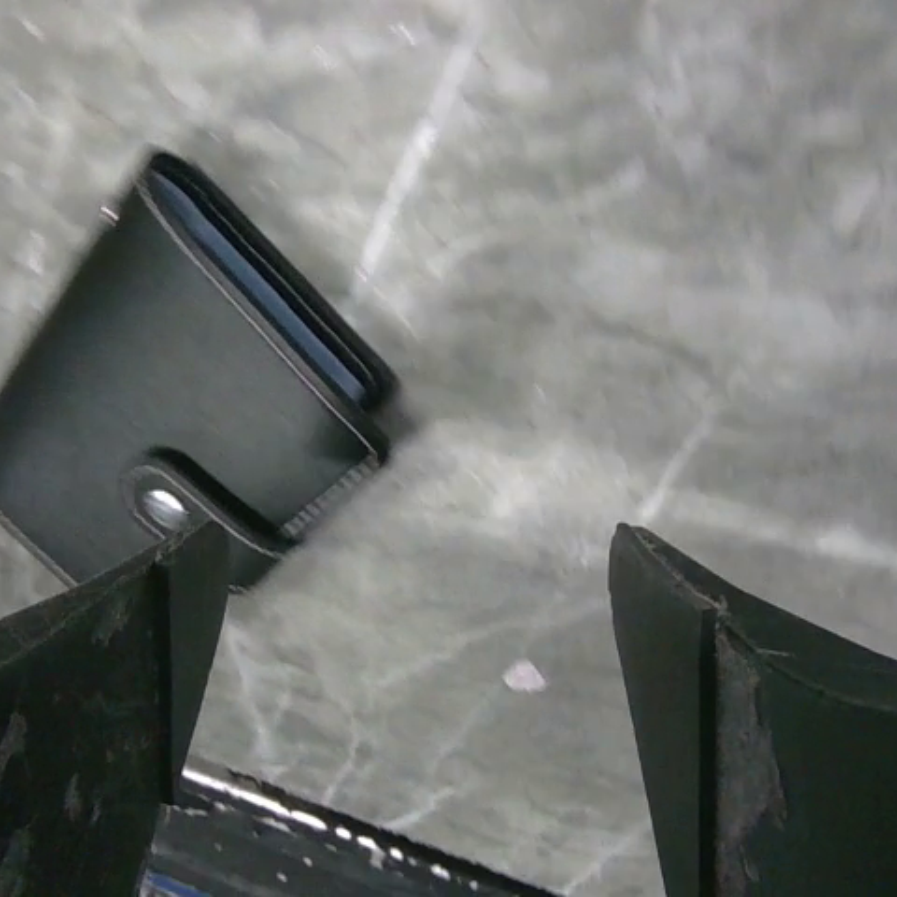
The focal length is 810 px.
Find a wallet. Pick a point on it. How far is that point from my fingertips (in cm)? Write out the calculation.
Where the fingertips would meet: at (416, 546), depth ~ 14.9 cm
Wallet: at (184, 406), depth ~ 17.8 cm
Ahead = object depth - fingertip depth = 17.8 - 14.9 = 2.9 cm
Right of the fingertips ~ -5.2 cm
Down from the fingertips ~ -2.7 cm
Straight-line distance = sqrt(ahead**2 + right**2 + down**2) = sqrt(2.9**2 + (-5.2)**2 + (-2.7)**2) = 6.5 cm
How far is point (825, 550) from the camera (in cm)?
16.1
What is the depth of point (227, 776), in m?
0.257
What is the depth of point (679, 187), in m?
0.144
